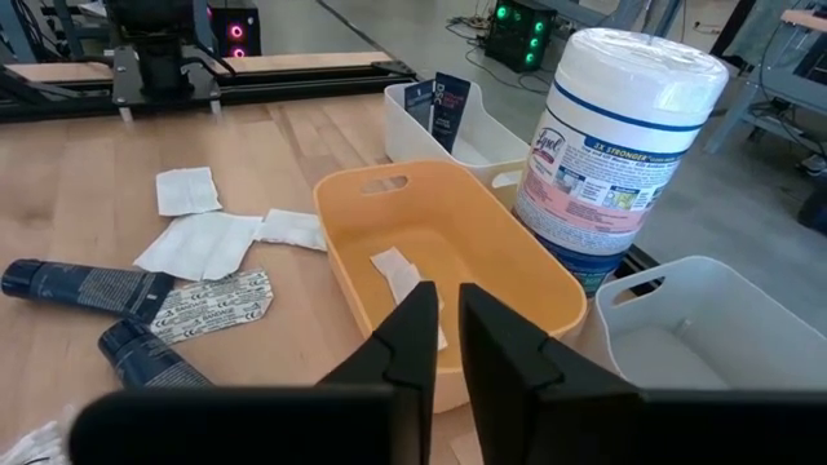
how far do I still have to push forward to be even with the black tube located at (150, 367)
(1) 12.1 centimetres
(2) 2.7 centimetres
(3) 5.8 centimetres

1

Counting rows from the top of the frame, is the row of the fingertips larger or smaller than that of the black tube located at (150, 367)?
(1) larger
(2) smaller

2

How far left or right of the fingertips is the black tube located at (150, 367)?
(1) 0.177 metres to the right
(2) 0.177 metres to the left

2

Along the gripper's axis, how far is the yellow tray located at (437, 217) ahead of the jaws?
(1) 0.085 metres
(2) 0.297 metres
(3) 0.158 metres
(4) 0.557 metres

2

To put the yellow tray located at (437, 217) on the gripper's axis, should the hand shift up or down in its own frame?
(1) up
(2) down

2

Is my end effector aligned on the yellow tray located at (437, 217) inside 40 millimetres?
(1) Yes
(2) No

2

